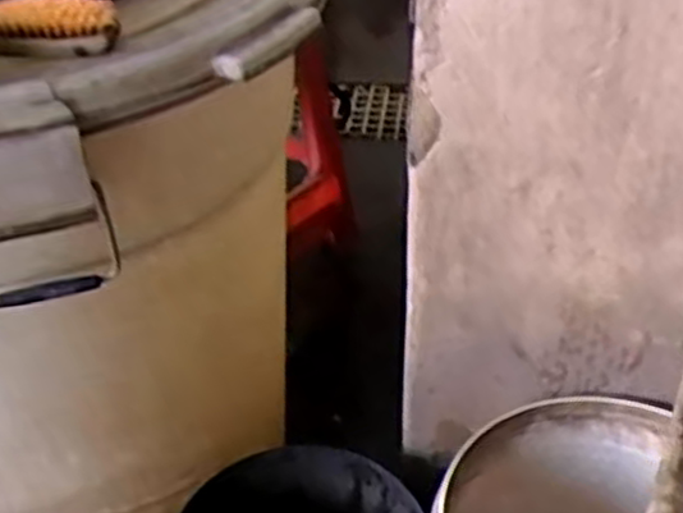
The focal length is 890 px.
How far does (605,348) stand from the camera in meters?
0.860

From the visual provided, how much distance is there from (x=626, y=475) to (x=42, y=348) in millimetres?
596

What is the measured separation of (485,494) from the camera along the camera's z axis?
949 mm

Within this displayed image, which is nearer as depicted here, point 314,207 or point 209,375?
point 209,375

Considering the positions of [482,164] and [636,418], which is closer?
[482,164]

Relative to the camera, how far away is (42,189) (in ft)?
1.918

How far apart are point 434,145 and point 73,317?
33.5 cm

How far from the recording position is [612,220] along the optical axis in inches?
30.14

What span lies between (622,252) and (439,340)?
0.189 m

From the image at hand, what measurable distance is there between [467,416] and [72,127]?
0.528 meters

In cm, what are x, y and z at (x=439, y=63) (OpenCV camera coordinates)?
(7.7, -15.1, 70.2)

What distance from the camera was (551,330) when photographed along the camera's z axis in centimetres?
84.1

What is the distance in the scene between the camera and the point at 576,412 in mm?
872

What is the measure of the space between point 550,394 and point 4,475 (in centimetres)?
54.4

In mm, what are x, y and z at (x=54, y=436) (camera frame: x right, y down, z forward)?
(-271, 170, 830)

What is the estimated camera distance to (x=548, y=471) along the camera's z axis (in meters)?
0.925

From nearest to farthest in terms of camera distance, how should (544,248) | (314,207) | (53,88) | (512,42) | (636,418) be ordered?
(53,88), (512,42), (544,248), (636,418), (314,207)

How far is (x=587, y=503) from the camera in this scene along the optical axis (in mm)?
962

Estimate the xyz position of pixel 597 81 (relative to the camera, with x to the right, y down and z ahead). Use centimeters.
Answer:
(19.7, -13.5, 69.3)

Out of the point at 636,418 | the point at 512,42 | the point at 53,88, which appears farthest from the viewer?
the point at 636,418

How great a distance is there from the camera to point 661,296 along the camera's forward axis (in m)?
0.802

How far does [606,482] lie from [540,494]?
0.069 m

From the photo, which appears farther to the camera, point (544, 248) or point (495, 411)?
point (495, 411)
